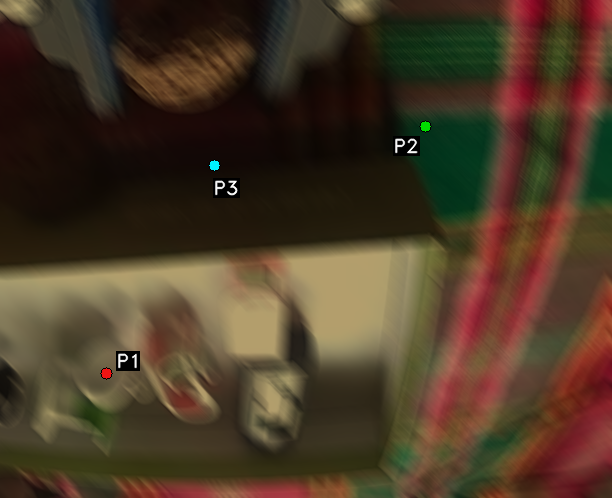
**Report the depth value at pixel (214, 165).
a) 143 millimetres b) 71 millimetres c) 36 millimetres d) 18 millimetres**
a

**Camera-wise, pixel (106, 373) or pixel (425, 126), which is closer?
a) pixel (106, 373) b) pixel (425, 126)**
b

